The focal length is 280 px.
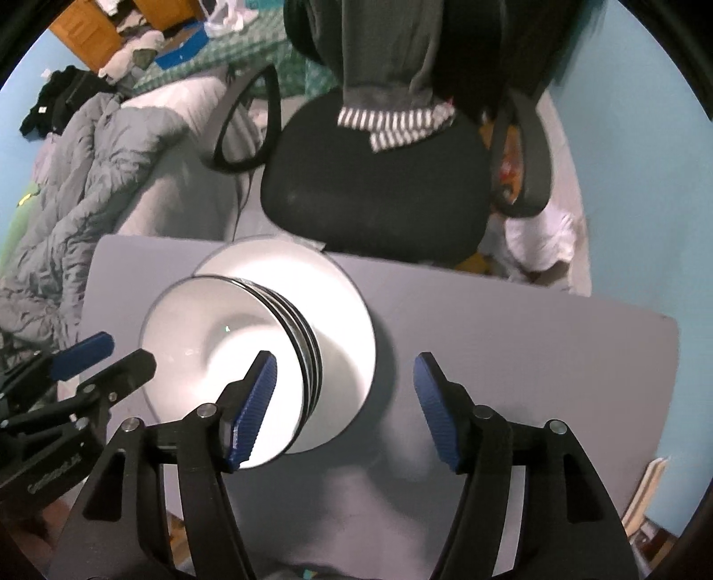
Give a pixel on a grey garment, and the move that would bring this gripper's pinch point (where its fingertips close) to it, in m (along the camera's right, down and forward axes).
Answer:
(392, 76), offset (0.098, -0.490, 0.321)

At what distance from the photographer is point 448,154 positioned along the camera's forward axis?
0.478 meters

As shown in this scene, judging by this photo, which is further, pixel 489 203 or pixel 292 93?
pixel 292 93

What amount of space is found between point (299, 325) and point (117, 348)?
312 mm

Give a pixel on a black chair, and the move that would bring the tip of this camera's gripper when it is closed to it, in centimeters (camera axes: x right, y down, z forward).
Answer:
(379,192), offset (6.1, -21.7, 35.6)

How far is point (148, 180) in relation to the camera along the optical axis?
1.963 ft

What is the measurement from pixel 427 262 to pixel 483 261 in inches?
11.63

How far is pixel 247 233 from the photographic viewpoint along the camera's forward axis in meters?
1.011

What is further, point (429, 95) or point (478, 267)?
point (478, 267)

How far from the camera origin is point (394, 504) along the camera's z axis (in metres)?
0.205

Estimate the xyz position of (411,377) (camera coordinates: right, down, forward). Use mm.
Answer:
(56, 75, 224)

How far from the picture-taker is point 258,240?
198 mm

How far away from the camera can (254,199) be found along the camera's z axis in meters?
1.030

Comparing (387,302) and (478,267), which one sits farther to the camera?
(478,267)

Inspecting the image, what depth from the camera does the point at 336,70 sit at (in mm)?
467

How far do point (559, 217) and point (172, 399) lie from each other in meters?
0.769

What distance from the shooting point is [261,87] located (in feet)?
3.323

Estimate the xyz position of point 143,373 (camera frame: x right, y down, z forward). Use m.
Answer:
(-0.103, 0.042, 0.107)

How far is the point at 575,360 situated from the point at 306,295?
27.5cm
